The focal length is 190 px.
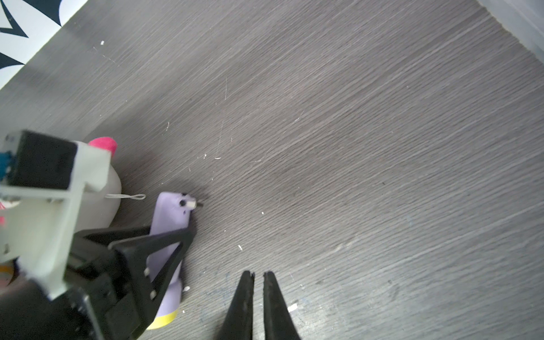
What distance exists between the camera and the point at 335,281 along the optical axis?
17.3 centimetres

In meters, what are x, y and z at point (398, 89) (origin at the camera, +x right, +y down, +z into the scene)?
(0.127, -0.071, 0.176)

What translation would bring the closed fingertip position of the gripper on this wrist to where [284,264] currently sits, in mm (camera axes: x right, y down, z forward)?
(22, 35, 93)

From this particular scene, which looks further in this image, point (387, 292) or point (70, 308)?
point (387, 292)

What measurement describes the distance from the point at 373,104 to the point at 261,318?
8.77 inches

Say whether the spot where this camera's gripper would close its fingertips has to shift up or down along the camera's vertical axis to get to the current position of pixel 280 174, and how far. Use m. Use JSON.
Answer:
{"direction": "up", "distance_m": 0.048}

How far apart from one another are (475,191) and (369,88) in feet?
0.38

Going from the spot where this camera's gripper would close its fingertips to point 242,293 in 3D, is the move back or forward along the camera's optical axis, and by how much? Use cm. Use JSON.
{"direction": "back", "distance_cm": 1.9}

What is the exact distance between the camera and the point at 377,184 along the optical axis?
17.2cm

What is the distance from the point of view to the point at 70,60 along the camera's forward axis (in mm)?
356

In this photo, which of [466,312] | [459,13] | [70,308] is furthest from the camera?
[459,13]

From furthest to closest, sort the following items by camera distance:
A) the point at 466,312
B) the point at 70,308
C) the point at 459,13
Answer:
the point at 459,13 → the point at 466,312 → the point at 70,308

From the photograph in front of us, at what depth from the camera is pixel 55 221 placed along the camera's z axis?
114 mm

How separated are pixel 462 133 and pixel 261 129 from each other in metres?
0.18

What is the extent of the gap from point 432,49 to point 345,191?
5.59 inches

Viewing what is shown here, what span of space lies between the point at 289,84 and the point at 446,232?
0.19 m

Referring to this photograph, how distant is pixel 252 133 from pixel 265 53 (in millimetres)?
91

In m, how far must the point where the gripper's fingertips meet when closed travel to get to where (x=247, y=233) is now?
0.11

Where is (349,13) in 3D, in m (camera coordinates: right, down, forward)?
(0.092, -0.154, 0.199)

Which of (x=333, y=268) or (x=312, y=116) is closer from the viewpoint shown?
(x=333, y=268)

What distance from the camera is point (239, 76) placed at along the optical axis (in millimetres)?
232

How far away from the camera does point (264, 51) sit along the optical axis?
8.86 inches

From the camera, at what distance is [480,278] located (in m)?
0.14

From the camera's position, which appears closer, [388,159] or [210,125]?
[388,159]

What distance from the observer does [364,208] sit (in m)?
0.17

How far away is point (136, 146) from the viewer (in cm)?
27.1

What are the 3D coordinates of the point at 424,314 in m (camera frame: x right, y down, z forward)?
(0.129, 0.106, 0.150)
